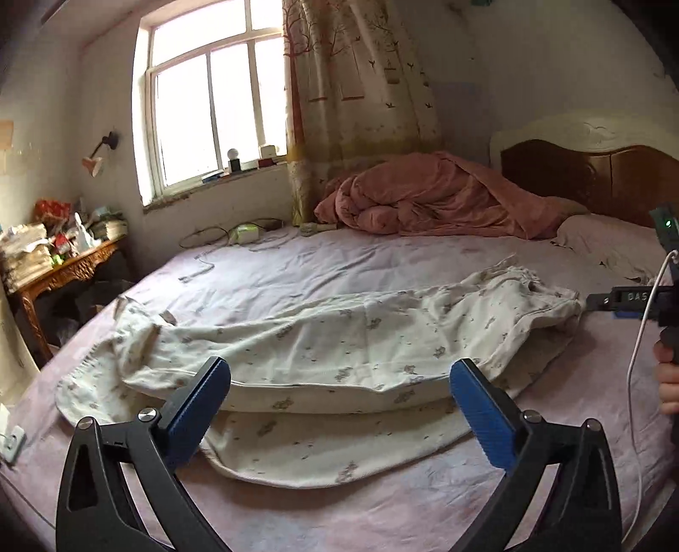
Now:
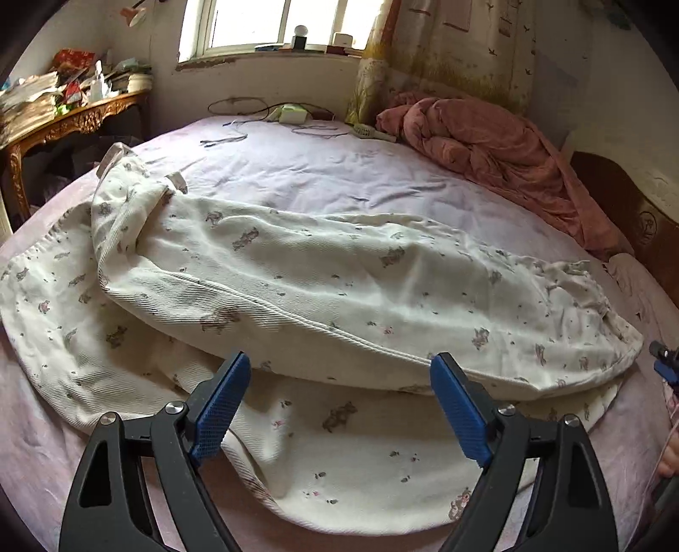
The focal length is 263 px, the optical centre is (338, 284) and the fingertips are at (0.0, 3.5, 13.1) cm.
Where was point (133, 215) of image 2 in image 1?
[135, 343]
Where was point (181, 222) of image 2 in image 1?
[168, 345]
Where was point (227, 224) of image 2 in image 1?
[195, 344]
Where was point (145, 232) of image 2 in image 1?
[147, 351]
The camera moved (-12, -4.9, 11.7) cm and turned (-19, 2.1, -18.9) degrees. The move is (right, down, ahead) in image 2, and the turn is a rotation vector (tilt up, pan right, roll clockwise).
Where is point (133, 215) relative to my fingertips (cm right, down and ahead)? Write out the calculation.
In image 1: (135, 343)
Lens distortion: too large to triangulate
Estimated depth ≈ 16.9 cm
Right of the camera ≈ -17.7 cm
Down from the camera ≈ -6.0 cm
From the fingertips = (right, down, depth) - fingertips = (-17.7, -6.0, 16.9) - (0.0, 3.5, 13.1) = (-17.7, -9.5, 3.8) cm
Is that point where the fingertips would close? no
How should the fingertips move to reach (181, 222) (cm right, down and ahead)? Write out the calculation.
In image 1: (168, 345)
Lens distortion: too large to triangulate
Estimated depth ≈ 20.8 cm
Right of the camera ≈ -14.6 cm
Down from the camera ≈ -5.8 cm
From the fingertips = (right, down, depth) - fingertips = (-14.6, -5.8, 20.8) - (0.0, 3.5, 13.1) = (-14.6, -9.3, 7.7) cm
Is that point where the fingertips would close? no
